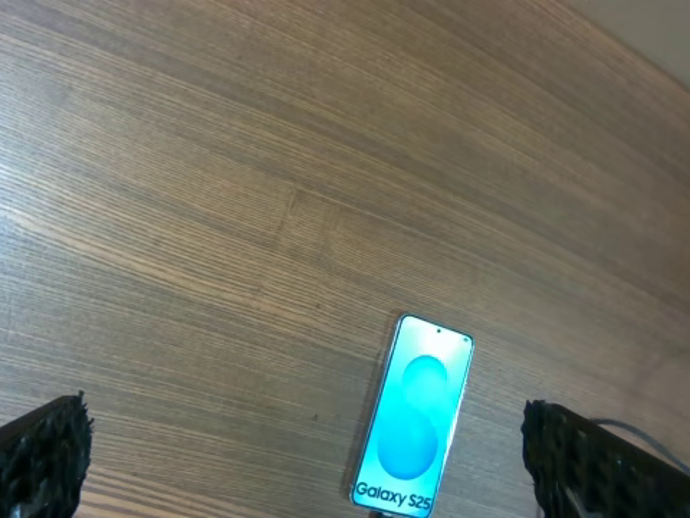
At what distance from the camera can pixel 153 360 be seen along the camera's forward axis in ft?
0.98

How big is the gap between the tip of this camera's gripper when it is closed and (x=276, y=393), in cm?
24.6

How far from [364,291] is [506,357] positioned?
144 millimetres

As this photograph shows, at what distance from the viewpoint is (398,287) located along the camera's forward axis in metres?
0.37

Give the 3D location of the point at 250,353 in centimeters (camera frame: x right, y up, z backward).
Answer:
(-6.7, -6.6, -32.4)

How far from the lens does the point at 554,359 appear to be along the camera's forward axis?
16.82 inches

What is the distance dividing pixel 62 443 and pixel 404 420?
305mm

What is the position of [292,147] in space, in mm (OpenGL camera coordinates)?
(-40, 84, -350)

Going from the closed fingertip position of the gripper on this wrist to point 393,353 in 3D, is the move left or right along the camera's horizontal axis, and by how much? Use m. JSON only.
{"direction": "right", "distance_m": 0.043}

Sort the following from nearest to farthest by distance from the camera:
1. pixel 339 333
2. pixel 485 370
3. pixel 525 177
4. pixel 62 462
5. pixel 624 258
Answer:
pixel 62 462 → pixel 339 333 → pixel 485 370 → pixel 525 177 → pixel 624 258

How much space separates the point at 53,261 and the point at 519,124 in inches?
15.59

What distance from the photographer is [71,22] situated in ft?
0.98

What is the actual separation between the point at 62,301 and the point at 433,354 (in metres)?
0.27

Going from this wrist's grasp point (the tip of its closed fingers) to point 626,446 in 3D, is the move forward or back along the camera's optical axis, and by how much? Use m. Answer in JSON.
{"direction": "back", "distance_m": 0.020}

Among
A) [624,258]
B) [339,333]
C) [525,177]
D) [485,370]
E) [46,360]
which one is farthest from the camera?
[624,258]

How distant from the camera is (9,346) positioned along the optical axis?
0.881ft

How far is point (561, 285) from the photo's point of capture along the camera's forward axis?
438 mm

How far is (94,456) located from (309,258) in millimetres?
193

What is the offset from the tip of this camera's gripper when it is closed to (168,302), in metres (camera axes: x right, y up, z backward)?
(-0.112, 0.005, -0.211)

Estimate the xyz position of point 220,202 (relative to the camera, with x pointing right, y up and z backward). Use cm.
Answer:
(-8.9, 4.0, -32.6)

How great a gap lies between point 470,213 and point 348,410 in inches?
7.62

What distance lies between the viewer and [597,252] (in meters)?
0.46

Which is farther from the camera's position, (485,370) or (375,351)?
(485,370)

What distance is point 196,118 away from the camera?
12.77 inches

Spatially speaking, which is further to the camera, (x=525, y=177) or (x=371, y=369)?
(x=525, y=177)

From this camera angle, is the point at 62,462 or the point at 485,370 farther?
the point at 485,370

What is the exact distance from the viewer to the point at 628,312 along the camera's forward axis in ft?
1.53
